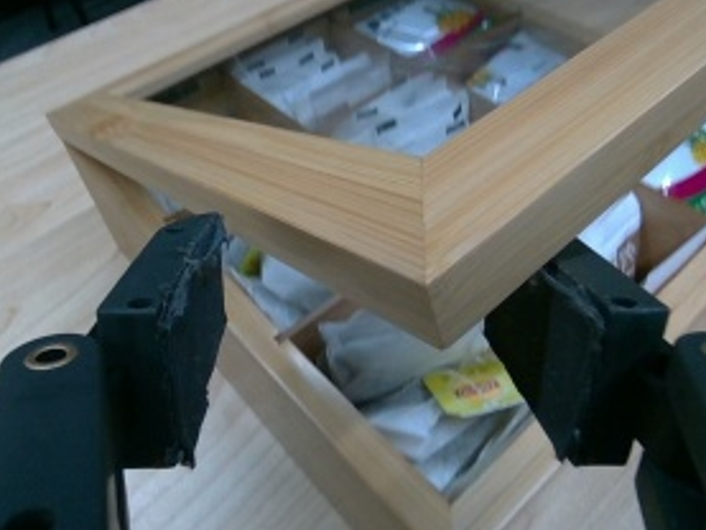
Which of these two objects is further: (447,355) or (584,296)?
(447,355)

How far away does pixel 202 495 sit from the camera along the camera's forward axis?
21.1 cm

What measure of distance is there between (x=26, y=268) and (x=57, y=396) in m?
0.26

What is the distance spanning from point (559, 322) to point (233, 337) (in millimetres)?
117

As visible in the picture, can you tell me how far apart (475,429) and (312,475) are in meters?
0.07

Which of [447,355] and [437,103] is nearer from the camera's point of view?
[447,355]

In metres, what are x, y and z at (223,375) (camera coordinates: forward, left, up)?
(0.242, 0.058, -0.049)

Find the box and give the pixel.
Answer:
(355,500)

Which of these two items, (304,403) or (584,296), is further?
(304,403)

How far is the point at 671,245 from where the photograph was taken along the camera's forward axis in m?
0.20

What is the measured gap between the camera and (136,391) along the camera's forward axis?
0.08 meters

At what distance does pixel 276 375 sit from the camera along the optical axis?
0.528ft

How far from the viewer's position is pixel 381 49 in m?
0.28

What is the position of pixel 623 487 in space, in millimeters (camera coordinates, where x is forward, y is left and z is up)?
(212, -101, -84)

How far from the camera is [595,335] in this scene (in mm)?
76

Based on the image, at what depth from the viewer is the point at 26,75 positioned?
40.7cm

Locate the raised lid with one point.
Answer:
(442, 182)

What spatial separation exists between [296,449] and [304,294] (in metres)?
0.06

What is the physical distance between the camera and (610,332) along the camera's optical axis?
75 mm
